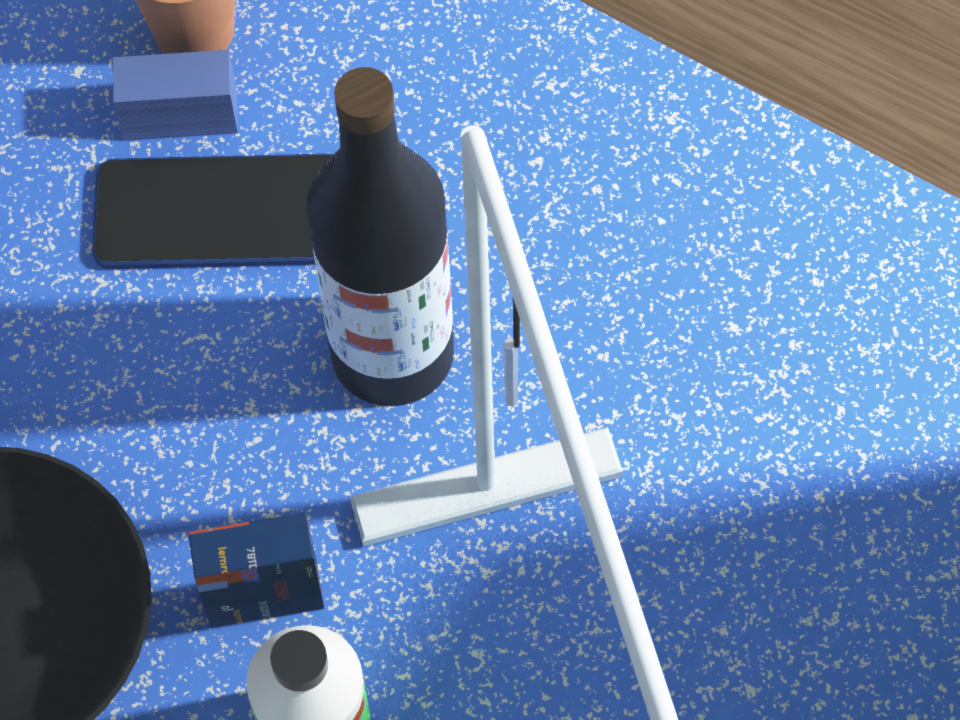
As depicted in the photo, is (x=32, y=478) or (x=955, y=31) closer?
(x=32, y=478)

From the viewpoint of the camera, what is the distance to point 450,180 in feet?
5.309

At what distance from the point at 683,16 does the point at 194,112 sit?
1.103 metres

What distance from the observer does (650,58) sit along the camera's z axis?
1655mm

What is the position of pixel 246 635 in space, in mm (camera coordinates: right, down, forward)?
(-136, 161, 1489)

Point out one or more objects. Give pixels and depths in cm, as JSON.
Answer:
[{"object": "bottle", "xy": [306, 677], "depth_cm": 134.4}]

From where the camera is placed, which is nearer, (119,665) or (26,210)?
(119,665)

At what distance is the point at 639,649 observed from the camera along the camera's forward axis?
1040 millimetres

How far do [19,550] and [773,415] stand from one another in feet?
1.502

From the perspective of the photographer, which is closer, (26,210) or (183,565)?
(183,565)

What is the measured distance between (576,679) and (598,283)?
258 millimetres

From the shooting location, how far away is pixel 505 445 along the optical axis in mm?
1539

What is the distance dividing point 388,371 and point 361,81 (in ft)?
0.837

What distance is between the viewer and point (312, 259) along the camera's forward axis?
158.8 cm

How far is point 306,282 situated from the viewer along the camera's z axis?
5.212 feet

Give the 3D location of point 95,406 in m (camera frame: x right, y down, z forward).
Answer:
(-0.234, 0.028, 1.554)

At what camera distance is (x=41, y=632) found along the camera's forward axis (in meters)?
1.488

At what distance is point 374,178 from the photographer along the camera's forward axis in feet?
4.410
